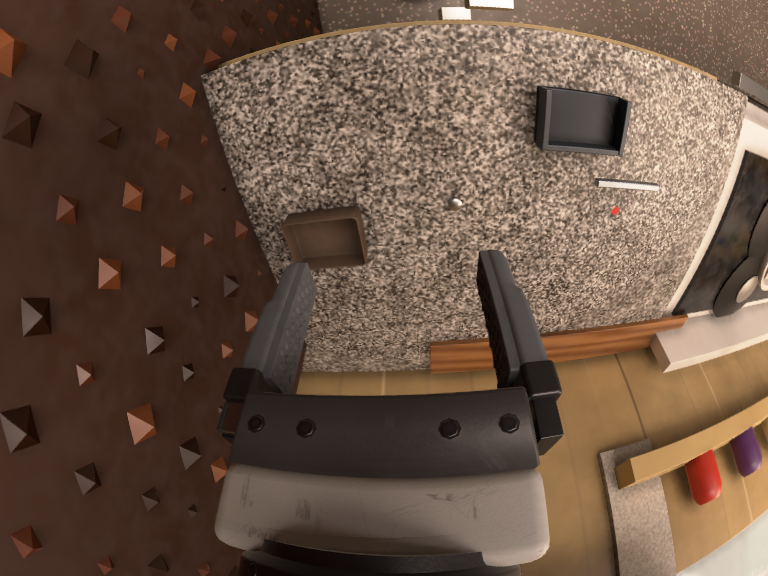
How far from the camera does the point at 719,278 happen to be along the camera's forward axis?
562 millimetres

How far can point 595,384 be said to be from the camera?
736mm

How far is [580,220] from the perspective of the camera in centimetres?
49.9

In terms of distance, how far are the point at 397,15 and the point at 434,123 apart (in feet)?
3.224

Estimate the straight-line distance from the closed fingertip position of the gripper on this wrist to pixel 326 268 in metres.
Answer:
0.440

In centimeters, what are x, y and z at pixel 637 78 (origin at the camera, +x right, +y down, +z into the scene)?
(39.4, -32.6, 30.4)

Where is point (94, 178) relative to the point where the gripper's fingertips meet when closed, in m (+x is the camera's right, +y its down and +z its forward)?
(-0.284, -0.099, 0.073)

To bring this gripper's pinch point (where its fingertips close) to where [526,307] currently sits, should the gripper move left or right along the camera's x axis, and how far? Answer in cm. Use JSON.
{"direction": "right", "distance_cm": 4.2}

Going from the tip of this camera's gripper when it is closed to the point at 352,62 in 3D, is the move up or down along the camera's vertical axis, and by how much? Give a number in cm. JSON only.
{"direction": "up", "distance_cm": 29.6}

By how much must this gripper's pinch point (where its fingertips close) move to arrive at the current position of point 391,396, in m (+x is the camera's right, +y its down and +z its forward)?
(-0.002, 0.032, -0.061)

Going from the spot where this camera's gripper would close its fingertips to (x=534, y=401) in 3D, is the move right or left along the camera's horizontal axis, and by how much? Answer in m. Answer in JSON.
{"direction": "right", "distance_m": 0.035}

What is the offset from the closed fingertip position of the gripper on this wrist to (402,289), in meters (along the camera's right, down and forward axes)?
(0.034, 0.010, 0.510)

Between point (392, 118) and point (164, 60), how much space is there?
0.333 metres

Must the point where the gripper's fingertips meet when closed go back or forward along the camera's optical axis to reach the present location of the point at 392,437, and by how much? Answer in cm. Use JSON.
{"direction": "back", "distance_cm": 6.8}

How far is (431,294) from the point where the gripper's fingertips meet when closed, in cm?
52.5

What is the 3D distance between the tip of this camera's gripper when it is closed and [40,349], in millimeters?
287

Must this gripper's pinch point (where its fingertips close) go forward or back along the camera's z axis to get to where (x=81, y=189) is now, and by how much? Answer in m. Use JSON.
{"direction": "forward", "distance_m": 0.059}

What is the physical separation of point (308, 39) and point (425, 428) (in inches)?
20.56

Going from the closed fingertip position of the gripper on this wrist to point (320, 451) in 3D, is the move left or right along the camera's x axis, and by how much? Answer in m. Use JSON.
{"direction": "left", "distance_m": 0.017}

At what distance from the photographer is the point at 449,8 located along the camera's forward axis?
59.9 cm
